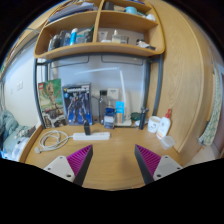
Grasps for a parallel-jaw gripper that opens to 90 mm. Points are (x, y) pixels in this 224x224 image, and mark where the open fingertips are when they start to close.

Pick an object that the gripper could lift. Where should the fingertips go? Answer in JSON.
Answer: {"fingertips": [[83, 130], [91, 128]]}

